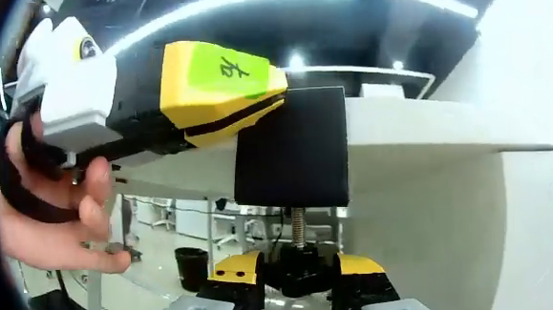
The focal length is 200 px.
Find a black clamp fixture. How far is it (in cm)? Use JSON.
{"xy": [291, 155], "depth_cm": 8.3}
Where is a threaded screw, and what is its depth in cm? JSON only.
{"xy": [296, 220], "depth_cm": 9.6}
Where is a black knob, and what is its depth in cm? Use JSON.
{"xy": [296, 273], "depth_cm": 8.8}
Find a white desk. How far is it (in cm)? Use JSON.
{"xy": [435, 131], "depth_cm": 8.2}
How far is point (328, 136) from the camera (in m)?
0.082
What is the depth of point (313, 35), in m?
2.465
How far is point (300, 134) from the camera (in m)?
0.084
